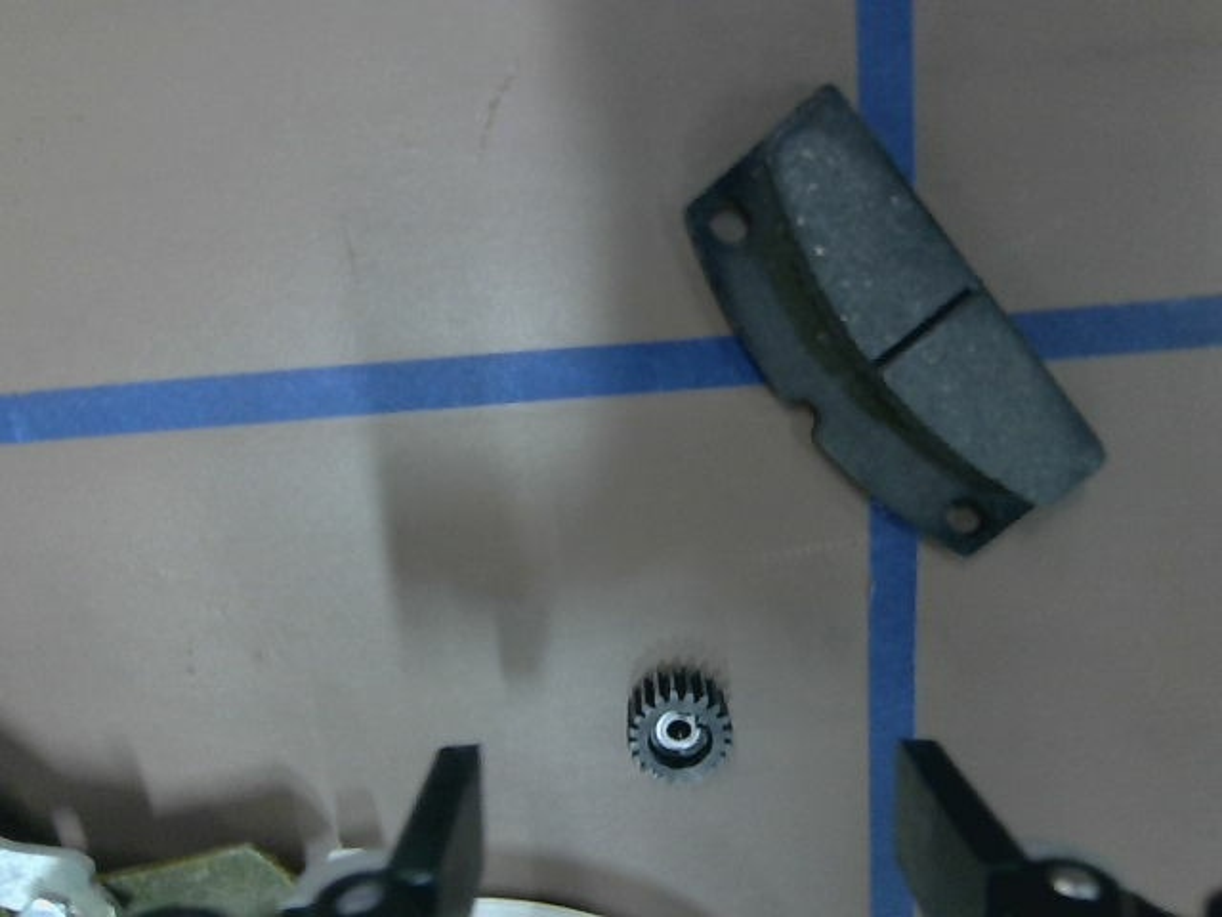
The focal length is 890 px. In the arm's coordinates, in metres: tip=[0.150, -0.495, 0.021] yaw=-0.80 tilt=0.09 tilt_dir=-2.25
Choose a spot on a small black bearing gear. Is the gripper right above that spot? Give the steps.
Small black bearing gear: at (678, 723)
Going straight down, the gripper lands at: (676, 723)
Gap right in the picture ≈ 0.001 m
Gap up in the picture ≈ -0.002 m
Picture right, in the arm's axes = (cos(yaw), sin(yaw)) = (cos(-0.80), sin(-0.80)) = (0.697, -0.717)
Picture up, in the arm's axes = (-sin(yaw), cos(yaw)) = (0.717, 0.697)
Move = gap right * picture right + gap up * picture up = 0.001 * (0.697, -0.717) + (-0.002) * (0.717, 0.697) = (-0.001, -0.002) m
New position = tip + move = (0.150, -0.495) + (-0.001, -0.002) = (0.149, -0.497) m
Length of the move = sqrt((-0.001)^2 + (-0.002)^2) = 0.002 m
Lined up (within 0.02 m)? 0.002 < 0.02, so yes
